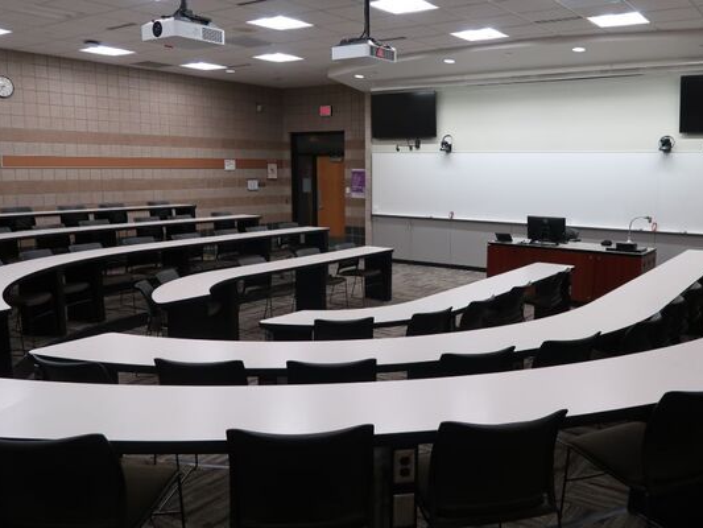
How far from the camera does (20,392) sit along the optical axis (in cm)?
263

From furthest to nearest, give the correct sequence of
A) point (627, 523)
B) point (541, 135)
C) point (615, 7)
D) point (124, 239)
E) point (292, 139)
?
point (292, 139) > point (541, 135) > point (124, 239) > point (615, 7) > point (627, 523)

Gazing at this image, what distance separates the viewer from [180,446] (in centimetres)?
218

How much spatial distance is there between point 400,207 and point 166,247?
5.26 m

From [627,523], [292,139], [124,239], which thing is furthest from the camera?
[292,139]

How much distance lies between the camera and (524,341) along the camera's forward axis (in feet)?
12.6

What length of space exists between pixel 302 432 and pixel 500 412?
0.73 metres

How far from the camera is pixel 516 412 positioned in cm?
248

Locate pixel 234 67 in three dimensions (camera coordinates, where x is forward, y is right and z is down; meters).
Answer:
(11.42, -1.98, -3.30)

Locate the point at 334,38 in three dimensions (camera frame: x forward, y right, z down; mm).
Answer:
(8725, -221, -2893)

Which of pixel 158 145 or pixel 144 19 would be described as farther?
pixel 158 145

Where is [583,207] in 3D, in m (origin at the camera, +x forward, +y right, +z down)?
(9.95, 3.39, -0.82)

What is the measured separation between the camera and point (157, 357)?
3483 millimetres

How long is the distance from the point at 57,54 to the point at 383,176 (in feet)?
18.3

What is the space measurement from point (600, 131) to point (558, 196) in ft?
3.58

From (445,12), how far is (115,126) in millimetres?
6459

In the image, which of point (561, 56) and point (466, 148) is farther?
point (466, 148)

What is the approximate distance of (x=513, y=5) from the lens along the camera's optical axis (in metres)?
6.83

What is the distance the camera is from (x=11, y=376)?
4.80 metres

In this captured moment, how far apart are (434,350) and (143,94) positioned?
9.65m

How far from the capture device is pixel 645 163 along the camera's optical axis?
9.32 m

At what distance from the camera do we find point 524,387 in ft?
9.00

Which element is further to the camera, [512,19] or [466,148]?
[466,148]
